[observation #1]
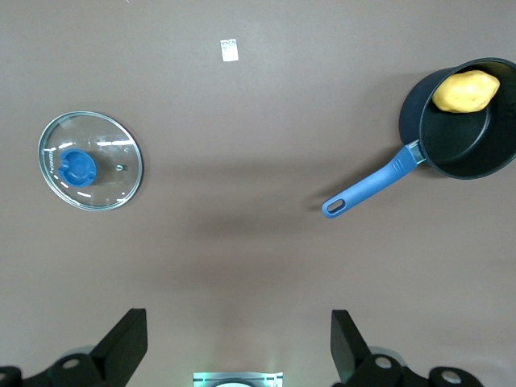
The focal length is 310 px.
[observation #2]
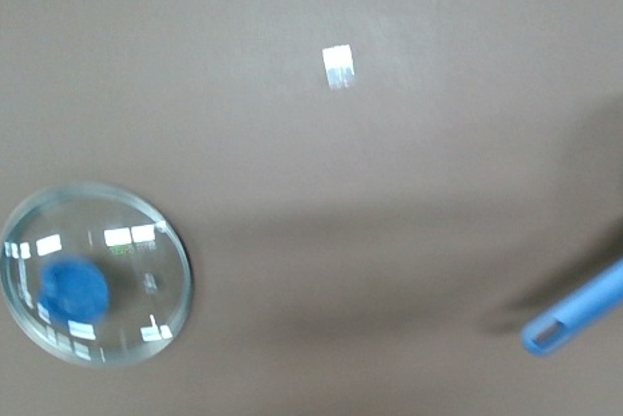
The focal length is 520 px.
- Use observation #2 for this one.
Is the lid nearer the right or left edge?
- left
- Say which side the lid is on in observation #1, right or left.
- left
